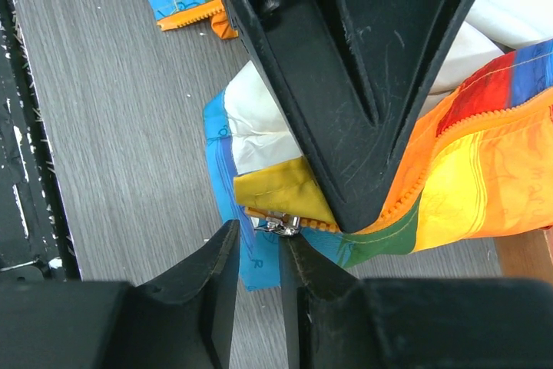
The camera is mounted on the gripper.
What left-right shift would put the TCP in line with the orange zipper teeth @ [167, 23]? 69 millimeters to the left
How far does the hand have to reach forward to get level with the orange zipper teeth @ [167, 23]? 172 millimeters
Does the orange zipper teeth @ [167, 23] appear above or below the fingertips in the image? above
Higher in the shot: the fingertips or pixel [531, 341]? the fingertips
